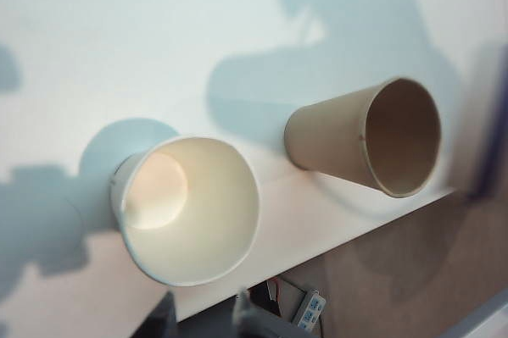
The tan cup at pixel [373, 137]: still ahead of the fingertips after they advance 10 in in the direction they face?

no

Estimate the left/right move needed to align the gripper with the tan cup at pixel [373, 137]. Roughly is fine. Use a full sentence.

The side-to-side move that centers the gripper on the tan cup at pixel [373, 137] is 4 in to the right.

In this picture, how far from the camera is the white cup at pixel [184, 195]? Roughly is fine. Use a full sentence.

In camera coordinates, the white cup at pixel [184, 195] has a depth of 11 in.

Identify whether the white cup at pixel [184, 195] is left or right of the gripper in the image. Use a full sentence.

To center on the white cup at pixel [184, 195], the arm must translate left.

